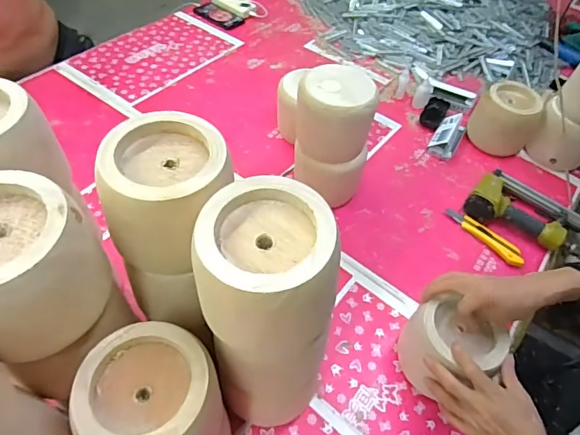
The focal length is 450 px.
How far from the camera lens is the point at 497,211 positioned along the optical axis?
34.38 inches

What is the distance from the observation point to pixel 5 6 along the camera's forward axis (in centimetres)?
102.6

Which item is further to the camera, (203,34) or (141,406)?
(203,34)

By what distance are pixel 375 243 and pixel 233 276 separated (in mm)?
549

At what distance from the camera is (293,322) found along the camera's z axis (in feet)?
1.296

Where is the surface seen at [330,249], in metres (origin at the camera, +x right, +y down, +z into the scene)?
(0.034, 0.027, 0.375)

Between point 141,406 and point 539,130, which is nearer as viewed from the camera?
point 141,406

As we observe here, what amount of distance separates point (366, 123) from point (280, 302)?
1.520 feet

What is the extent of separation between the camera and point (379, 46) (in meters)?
1.249

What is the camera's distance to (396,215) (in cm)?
91.1

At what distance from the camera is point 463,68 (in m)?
1.224

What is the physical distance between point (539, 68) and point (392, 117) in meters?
0.488

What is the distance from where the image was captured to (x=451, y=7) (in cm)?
128.3

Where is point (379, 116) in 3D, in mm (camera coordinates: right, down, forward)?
(221, -248, 1073)

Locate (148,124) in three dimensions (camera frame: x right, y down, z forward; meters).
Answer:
(-0.148, -0.098, 0.467)

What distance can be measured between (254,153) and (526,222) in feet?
1.909

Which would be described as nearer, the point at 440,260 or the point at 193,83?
the point at 440,260

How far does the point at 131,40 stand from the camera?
1251mm

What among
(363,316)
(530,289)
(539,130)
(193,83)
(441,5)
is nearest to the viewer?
(530,289)

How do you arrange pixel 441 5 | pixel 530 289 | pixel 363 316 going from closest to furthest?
pixel 530 289
pixel 363 316
pixel 441 5

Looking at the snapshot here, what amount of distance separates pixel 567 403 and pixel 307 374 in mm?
589

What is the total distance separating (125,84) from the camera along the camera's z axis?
1.125m

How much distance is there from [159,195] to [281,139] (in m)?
0.646
